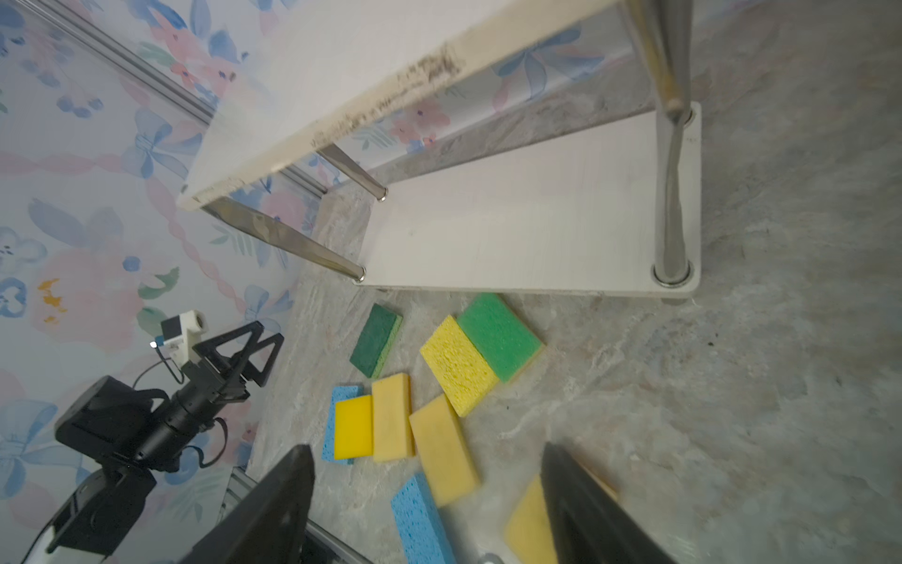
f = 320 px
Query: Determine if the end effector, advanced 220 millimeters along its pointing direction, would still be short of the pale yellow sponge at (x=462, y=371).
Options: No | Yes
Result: Yes
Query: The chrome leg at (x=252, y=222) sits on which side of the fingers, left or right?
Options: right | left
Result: left
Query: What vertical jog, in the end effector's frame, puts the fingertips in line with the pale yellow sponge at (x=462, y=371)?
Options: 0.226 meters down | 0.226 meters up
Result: 0.226 meters down
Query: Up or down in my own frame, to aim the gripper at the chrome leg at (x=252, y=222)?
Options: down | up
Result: down
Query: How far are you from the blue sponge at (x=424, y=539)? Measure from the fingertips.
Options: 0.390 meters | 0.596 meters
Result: 0.390 meters
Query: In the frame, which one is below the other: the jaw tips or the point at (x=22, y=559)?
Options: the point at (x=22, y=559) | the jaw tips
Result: the point at (x=22, y=559)
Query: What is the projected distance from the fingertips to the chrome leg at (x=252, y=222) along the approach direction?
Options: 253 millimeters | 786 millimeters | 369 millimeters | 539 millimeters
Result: 369 millimeters
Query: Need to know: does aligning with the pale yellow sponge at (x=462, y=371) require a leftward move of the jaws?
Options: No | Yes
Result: No
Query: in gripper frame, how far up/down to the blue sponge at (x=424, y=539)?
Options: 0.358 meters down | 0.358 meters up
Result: 0.358 meters down
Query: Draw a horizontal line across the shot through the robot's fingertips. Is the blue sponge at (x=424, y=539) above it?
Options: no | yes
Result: no
